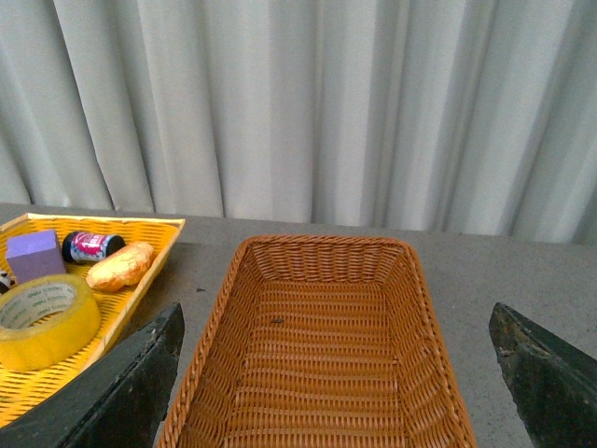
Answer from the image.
- As the wrist camera sees it, which direction, right or left, brings the gripper toward contact with the tape?
- left
- Suppose two grippers wait at opposite side edges of the image. Which one, left or right, has the shorter reach to the tape?
- left
